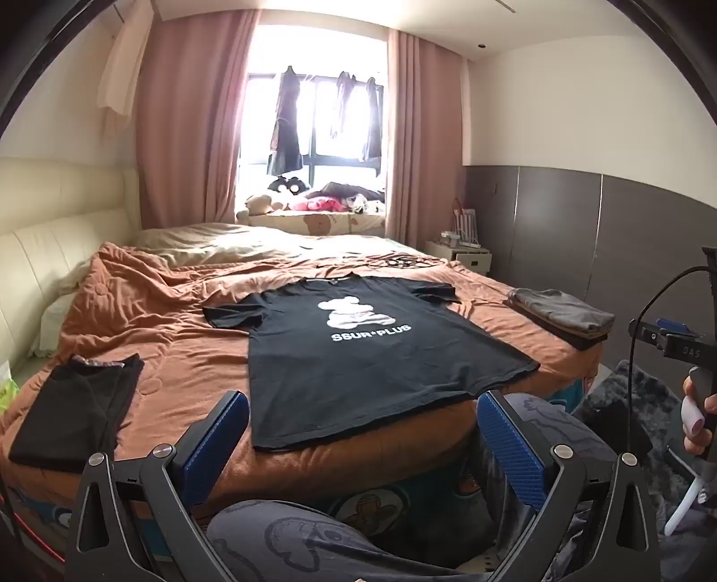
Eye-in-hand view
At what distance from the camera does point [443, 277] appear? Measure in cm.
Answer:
106.3 cm
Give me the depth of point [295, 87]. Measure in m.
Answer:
1.653 m
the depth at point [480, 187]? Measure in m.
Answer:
2.017 m
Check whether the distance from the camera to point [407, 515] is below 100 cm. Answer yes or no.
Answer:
yes
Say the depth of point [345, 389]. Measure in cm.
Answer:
45.1 cm
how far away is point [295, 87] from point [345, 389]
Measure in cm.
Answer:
234.0 cm
